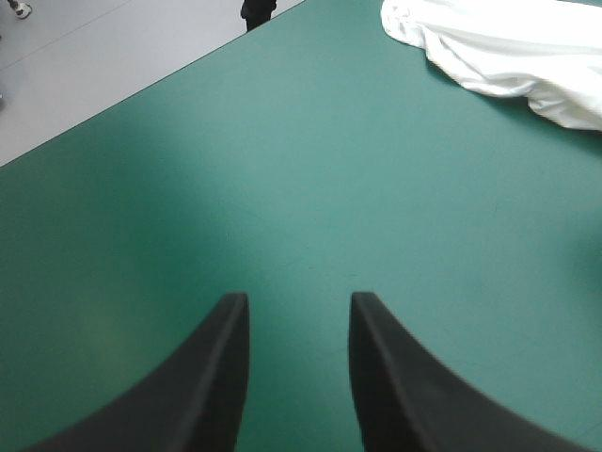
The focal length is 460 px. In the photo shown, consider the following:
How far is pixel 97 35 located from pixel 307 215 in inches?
85.88

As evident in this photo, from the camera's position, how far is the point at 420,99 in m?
0.588

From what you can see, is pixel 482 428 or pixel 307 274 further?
pixel 307 274

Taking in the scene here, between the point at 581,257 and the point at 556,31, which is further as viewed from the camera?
the point at 556,31

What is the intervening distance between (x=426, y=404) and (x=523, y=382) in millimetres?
398

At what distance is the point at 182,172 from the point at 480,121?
37.4 cm

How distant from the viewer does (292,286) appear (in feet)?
1.618

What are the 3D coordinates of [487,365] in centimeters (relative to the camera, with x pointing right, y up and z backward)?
(16.9, -14.5, -41.6)

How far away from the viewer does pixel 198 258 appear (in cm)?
53.6

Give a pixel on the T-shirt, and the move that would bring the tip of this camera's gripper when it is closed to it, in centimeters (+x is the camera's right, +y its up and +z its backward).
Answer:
(509,56), offset (26.6, 21.7, -47.4)

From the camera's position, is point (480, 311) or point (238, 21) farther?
point (238, 21)

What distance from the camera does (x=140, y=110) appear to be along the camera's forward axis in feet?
2.244

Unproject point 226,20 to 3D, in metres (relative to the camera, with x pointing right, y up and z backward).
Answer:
(-0.325, 0.837, -2.142)

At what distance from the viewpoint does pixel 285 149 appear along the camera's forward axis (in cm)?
59.2

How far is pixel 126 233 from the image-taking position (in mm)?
575

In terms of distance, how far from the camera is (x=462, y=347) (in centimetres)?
42.8

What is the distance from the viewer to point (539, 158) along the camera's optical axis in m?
0.511

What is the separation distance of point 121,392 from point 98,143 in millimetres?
353
